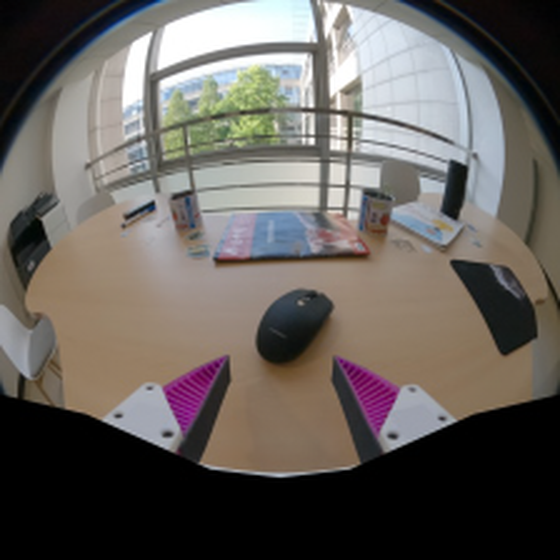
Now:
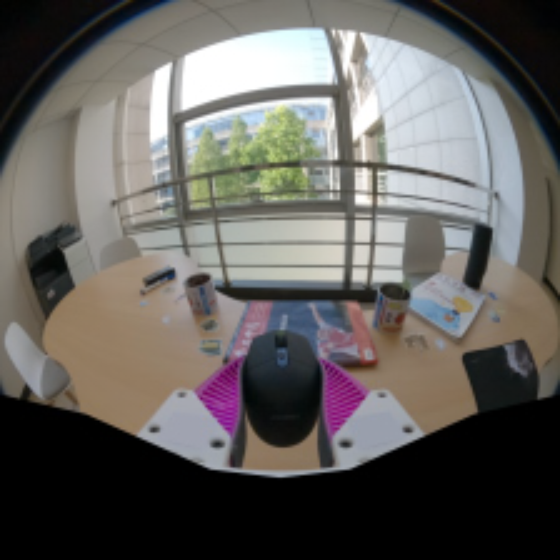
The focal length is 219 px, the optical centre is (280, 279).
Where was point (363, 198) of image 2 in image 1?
[338, 143]
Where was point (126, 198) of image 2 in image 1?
[99, 159]
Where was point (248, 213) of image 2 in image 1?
[222, 158]
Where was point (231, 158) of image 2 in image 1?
[206, 108]
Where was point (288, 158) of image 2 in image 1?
[264, 106]
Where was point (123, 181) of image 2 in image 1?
[96, 145]
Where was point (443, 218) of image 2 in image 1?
[419, 169]
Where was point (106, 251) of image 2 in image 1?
[82, 209]
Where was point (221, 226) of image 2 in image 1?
[195, 173]
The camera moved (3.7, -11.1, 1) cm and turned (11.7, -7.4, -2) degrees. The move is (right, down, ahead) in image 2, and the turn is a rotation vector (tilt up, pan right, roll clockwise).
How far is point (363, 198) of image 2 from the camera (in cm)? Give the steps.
Match in image 1: (338, 143)
Lens distortion: too large to triangulate
Depth by eye ≈ 154.1 cm
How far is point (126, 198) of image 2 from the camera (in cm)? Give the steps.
Match in image 1: (99, 159)
Lens distortion: too large to triangulate
Depth by eye ≈ 187.3 cm
